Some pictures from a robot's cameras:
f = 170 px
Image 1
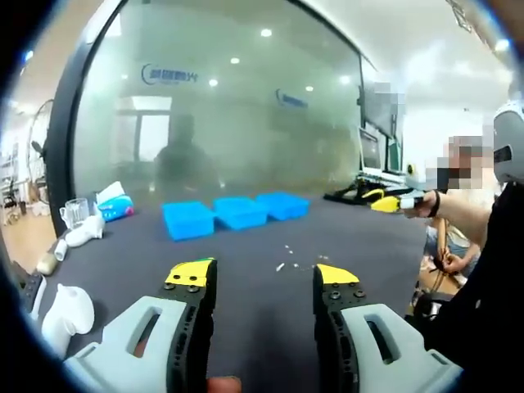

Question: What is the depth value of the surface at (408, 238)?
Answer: Approximately 35.9 centimeters.

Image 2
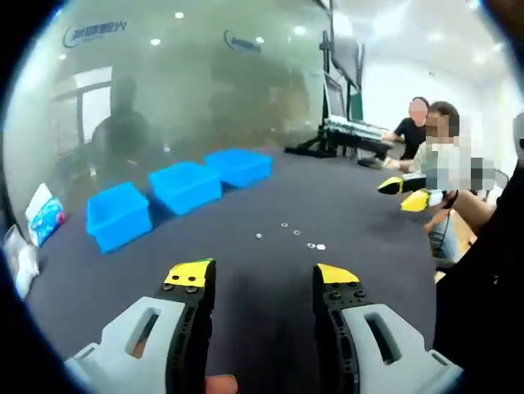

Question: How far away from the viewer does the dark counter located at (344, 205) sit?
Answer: Looks like 32.8 centimeters.

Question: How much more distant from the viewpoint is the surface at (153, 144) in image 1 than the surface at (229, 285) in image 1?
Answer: I'd say 29.2 centimeters.

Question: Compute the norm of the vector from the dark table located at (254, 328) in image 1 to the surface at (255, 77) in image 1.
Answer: Somewhere around 89.2 centimeters.

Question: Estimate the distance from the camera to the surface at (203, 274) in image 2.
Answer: The depth is 7.9 centimeters.

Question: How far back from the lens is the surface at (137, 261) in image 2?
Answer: 17.5 centimeters or so.

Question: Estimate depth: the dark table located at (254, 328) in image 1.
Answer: Its depth is about 15.1 centimeters.

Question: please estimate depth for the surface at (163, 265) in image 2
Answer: Around 18.0 centimeters.

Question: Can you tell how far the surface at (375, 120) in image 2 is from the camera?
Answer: Depth: 216.3 centimeters.

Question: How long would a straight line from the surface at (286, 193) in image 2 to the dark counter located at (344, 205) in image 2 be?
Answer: Best guess: 12.6 centimeters.

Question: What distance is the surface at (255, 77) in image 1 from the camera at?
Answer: Its depth is about 70.4 centimeters.

